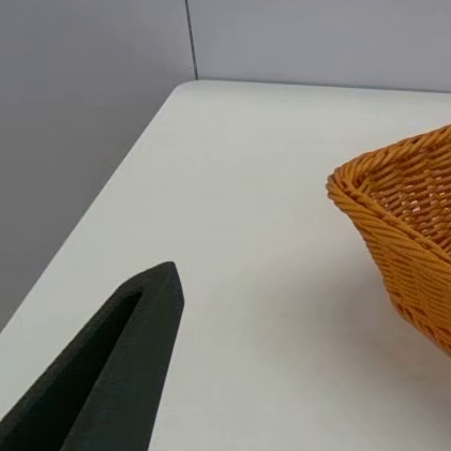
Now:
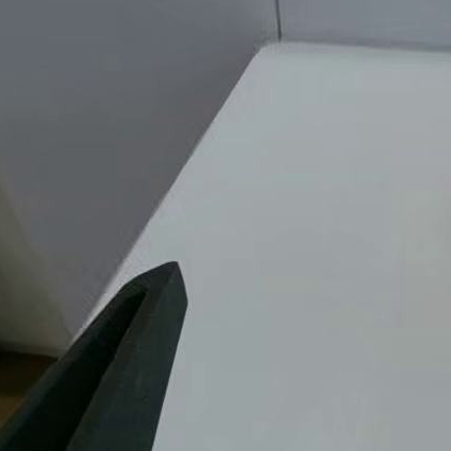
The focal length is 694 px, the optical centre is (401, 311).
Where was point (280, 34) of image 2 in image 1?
[196, 75]
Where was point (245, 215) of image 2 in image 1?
[160, 250]
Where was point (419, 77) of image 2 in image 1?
[339, 114]
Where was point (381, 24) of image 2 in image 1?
[299, 64]
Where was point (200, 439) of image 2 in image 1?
out of view
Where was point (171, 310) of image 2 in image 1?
on the gripper
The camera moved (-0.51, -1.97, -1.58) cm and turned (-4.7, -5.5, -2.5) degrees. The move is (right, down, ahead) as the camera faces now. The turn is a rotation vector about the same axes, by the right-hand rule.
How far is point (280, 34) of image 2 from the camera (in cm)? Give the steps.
In image 1: (196, 75)
Lens distortion: small
With the camera's turn undone = (196, 75) rotated by (4.7, 5.5, 2.5) degrees = (273, 8)
Shift in y = 8 - 34 = -26 px
Pixels from centre = 8 - 311 = -303 px
Depth = (focal length * move down - pixels from centre * move ahead) / shift = (694 * (-1.97) - (-303) * (-1.58)) / (-26) = (-1367.18 - 478.74) / (-26) = -1845.92 / (-26) = 71.0 cm
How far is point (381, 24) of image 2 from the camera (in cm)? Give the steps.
In image 1: (299, 64)
Lens distortion: small
With the camera's turn undone = (299, 64) rotated by (4.7, 5.5, 2.5) degrees = (376, -3)
Shift in y = -3 - 24 = -27 px
Pixels from centre = -3 - 311 = -314 px
Depth = (focal length * move down - pixels from centre * move ahead) / shift = (694 * (-1.97) - (-314) * (-1.58)) / (-27) = (-1367.18 - 496.12) / (-27) = -1863.3 / (-27) = 69.0 cm
